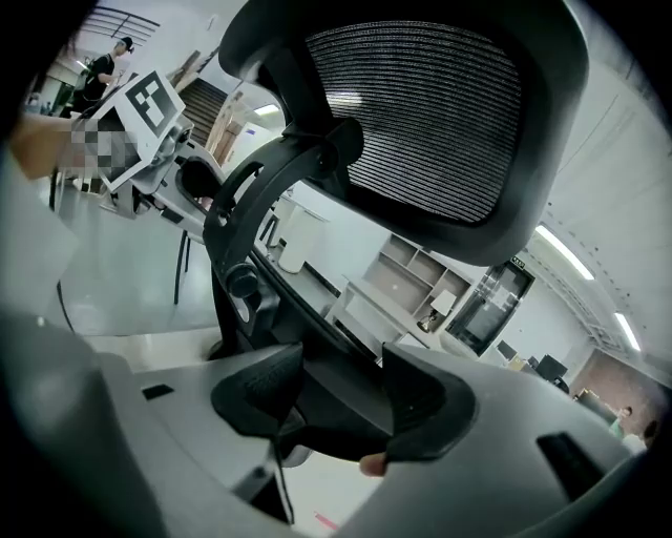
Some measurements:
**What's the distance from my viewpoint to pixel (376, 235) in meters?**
1.65 m

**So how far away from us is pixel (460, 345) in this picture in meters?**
3.25 m

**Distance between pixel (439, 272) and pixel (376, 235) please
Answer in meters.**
0.73 m

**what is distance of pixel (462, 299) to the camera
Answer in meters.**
1.17 m

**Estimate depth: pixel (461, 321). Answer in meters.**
3.32 m

